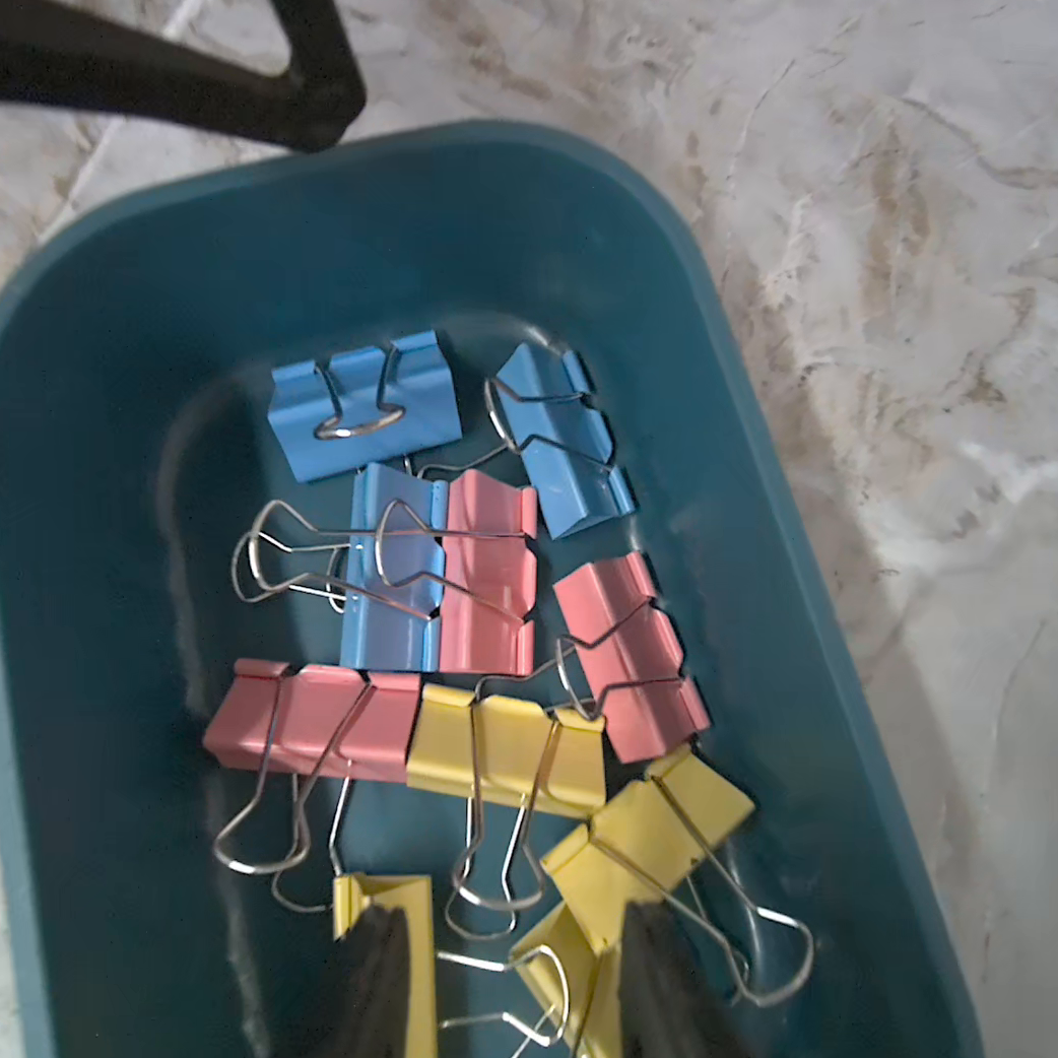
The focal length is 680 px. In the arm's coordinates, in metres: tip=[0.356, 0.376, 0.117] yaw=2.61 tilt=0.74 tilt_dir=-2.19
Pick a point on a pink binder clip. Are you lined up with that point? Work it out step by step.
Pink binder clip: at (484, 632)
Spot straight below the gripper: (492, 847)
Error right in the image ≈ -0.004 m
Error up in the image ≈ 0.054 m
Image right, in the arm's axes = (cos(yaw), sin(yaw)) = (cos(2.61), sin(2.61)) = (-0.862, 0.507)
Image up, in the arm's axes = (-sin(yaw), cos(yaw)) = (-0.507, -0.862)
Move = error right × image right + error up × image up = -0.004 × (-0.862, 0.507) + 0.054 × (-0.507, -0.862) = (-0.024, -0.049) m
New position = tip + move = (0.356, 0.376) + (-0.024, -0.049) = (0.332, 0.327) m
Distance to move = √((-0.024)² + (-0.049)²) = 0.055 m
Lined up (within 0.02 m)? 0.055 ≥ 0.02, so no
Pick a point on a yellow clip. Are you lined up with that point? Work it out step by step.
Yellow clip: at (512, 720)
Spot straight below the gripper: (492, 847)
Error right in the image ≈ 0.004 m
Error up in the image ≈ 0.031 m
Image right, in the arm's axes = (cos(yaw), sin(yaw)) = (cos(2.61), sin(2.61)) = (-0.862, 0.507)
Image up, in the arm's axes = (-sin(yaw), cos(yaw)) = (-0.507, -0.862)
Move = error right × image right + error up × image up = 0.004 × (-0.862, 0.507) + 0.031 × (-0.507, -0.862) = (-0.019, -0.025) m
New position = tip + move = (0.356, 0.376) + (-0.019, -0.025) = (0.337, 0.351) m
Distance to move = √((-0.019)² + (-0.025)²) = 0.031 m
Lined up (within 0.02 m)? 0.031 ≥ 0.02, so no
